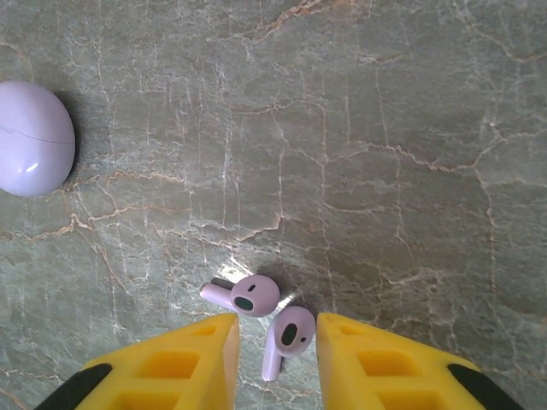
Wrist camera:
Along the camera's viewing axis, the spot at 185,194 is 12.6 cm out.
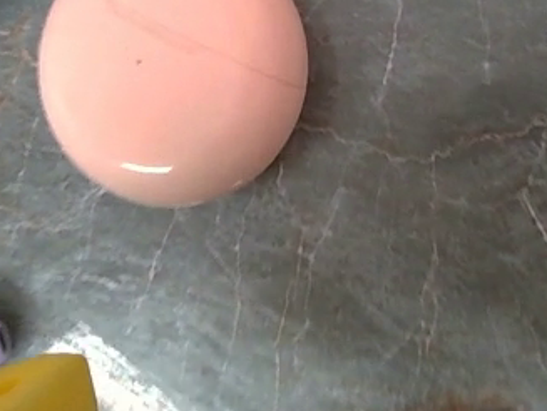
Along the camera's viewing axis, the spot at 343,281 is 12.2 cm out.
